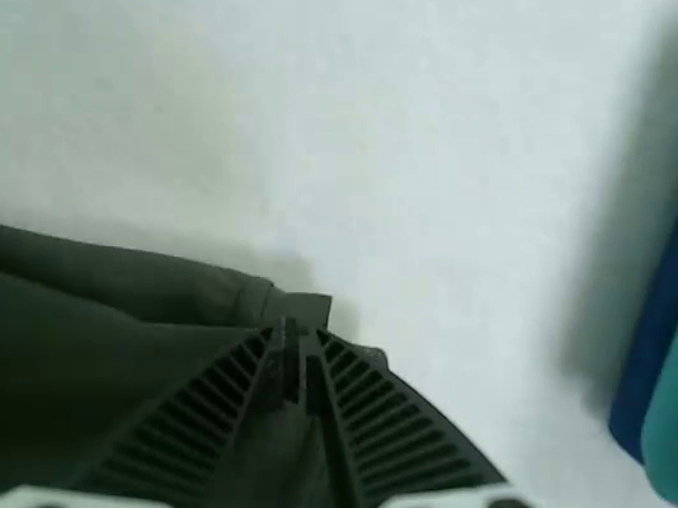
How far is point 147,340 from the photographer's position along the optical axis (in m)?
0.152

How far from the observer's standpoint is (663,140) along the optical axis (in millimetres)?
160

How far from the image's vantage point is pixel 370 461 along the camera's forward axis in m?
0.088

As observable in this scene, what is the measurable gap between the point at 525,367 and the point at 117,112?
14.1cm

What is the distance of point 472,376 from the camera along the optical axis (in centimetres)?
17.6

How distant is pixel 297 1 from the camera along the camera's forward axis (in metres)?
0.153

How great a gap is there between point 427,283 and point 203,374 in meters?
0.081

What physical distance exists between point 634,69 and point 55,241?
0.165 meters

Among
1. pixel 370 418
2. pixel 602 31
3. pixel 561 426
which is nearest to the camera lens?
pixel 370 418

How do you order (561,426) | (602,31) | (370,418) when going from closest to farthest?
(370,418) → (602,31) → (561,426)

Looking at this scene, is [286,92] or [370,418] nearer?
[370,418]

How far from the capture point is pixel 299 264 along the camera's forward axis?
6.65 inches

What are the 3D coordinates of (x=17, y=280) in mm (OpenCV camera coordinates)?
(-87, 7, 153)

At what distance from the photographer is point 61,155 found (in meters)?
0.162

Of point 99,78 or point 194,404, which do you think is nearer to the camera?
point 194,404

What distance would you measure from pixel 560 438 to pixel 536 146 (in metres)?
0.091

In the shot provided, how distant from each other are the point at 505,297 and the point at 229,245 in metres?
0.083

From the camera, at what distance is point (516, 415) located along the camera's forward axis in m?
0.179

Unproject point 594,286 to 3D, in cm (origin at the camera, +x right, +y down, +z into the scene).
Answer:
(7.5, 0.9, 16.9)

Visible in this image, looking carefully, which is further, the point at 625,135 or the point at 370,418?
the point at 625,135

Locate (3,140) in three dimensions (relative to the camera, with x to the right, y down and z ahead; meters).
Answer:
(-0.095, -0.032, 0.161)

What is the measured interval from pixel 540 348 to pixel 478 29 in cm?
9.4

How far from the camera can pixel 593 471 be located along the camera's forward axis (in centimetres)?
18.3
